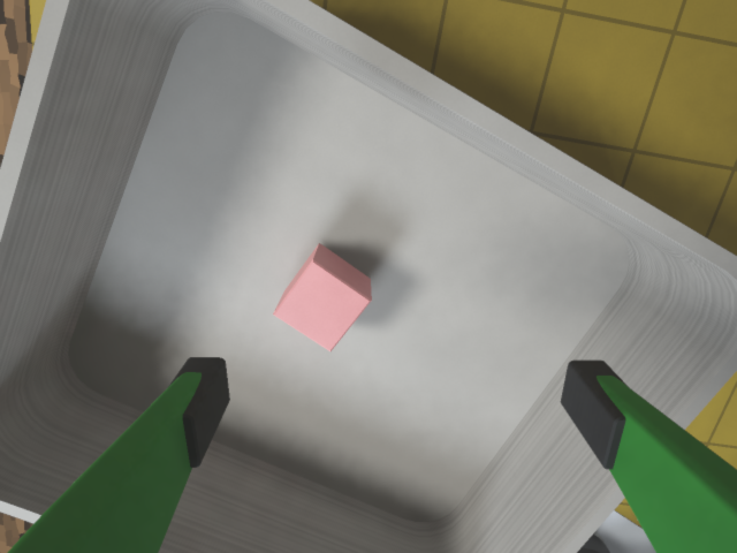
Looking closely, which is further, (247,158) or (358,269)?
(358,269)

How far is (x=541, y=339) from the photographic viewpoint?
0.27 m

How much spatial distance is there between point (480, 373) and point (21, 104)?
0.845ft

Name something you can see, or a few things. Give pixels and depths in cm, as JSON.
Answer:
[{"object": "bin", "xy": [222, 207], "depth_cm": 24.5}, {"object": "block", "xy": [325, 297], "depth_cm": 22.3}]

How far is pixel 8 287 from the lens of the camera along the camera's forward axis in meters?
0.18

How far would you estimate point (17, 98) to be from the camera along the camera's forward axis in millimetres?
981

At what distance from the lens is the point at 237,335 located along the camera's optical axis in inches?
10.58

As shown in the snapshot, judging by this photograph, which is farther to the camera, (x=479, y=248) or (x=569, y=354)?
(x=569, y=354)

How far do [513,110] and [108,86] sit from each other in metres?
0.19

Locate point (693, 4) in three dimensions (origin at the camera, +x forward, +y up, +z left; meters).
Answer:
(0.220, 0.135, -0.161)

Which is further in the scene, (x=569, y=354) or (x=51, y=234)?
(x=569, y=354)

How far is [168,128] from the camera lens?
231 mm

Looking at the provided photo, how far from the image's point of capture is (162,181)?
0.24 meters

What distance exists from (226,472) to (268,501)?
0.104 feet

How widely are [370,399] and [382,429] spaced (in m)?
0.02

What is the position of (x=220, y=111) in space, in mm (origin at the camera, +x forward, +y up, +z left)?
(229, 86, 77)

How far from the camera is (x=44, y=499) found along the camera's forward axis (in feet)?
0.69

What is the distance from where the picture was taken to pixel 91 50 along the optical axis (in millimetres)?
161
